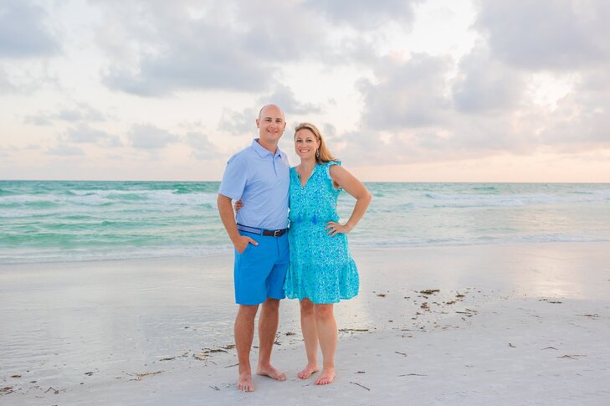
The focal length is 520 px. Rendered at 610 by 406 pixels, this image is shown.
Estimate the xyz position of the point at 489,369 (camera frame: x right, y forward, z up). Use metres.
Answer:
(1.37, 3.89, -1.23)

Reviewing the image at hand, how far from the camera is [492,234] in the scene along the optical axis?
50.0 feet

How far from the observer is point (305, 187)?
12.5 feet

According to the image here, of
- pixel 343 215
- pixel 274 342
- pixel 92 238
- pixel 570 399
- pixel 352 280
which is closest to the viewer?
pixel 570 399

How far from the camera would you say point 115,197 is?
30.2 metres

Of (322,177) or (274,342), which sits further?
(274,342)

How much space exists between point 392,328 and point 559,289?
3319mm

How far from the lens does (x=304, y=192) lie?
3803 mm

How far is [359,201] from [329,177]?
293 millimetres

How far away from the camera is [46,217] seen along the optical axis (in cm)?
2052

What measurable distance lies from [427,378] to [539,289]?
4277mm

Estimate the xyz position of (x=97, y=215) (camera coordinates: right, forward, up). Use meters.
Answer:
(-8.68, 21.59, -0.53)

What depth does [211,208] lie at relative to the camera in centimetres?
2685

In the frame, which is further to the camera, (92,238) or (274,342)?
(92,238)

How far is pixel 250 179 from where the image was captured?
372cm

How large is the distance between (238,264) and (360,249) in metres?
8.22

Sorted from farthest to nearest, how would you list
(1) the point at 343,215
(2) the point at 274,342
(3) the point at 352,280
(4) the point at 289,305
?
(1) the point at 343,215
(4) the point at 289,305
(2) the point at 274,342
(3) the point at 352,280

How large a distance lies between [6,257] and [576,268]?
11086mm

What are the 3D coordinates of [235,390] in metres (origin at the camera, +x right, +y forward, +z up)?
(-0.49, 3.69, -1.33)

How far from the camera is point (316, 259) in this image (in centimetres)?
377

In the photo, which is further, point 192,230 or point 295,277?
point 192,230

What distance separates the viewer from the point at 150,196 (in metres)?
31.4

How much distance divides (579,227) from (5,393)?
18.0 meters
